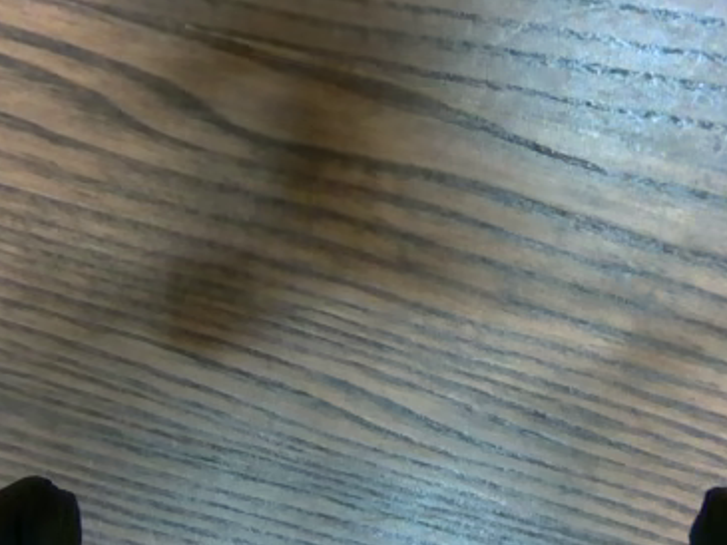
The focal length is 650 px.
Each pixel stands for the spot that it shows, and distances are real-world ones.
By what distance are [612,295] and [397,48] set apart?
0.057 metres

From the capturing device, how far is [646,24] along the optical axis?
0.346 feet

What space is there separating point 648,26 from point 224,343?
0.092 m

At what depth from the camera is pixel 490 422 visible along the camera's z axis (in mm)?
122

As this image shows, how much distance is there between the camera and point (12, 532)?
3.29 inches

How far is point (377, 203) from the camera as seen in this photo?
11.5 centimetres

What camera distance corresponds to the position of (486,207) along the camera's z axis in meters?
0.114

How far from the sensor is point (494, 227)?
0.375 feet

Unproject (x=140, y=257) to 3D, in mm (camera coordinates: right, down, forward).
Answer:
(-41, -3, 121)

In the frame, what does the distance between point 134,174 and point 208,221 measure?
0.016 metres

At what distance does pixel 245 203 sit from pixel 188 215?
0.011 meters

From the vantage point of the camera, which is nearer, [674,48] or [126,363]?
[674,48]

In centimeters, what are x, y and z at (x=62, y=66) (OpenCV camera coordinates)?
(-5.3, -3.6, 11.5)

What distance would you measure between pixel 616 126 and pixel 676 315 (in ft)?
0.117

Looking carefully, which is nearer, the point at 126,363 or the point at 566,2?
the point at 566,2

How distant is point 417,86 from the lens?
0.110 metres

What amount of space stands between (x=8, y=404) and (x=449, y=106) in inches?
4.07

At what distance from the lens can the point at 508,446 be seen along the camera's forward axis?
12.3 centimetres

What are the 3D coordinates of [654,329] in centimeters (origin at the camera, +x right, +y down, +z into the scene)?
(5.3, 1.0, 11.6)

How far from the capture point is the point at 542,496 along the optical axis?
124 mm

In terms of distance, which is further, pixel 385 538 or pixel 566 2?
pixel 385 538
